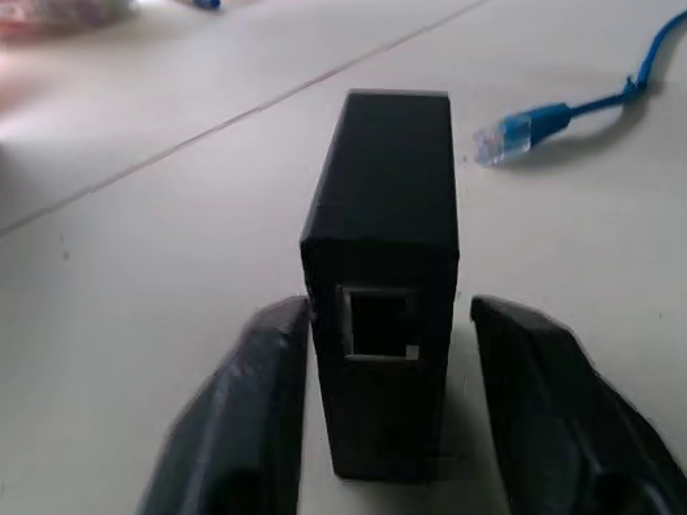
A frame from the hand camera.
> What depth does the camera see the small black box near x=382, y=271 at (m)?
The depth is 0.079 meters.
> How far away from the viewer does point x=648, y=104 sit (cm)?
Around 20.3 centimeters.
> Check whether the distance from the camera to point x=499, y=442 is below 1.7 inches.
No
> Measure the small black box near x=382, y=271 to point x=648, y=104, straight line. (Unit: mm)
I'd say 180 millimeters.
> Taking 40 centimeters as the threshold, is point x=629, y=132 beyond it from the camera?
No
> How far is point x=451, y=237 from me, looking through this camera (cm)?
Roughly 7.6 centimeters from the viewpoint.
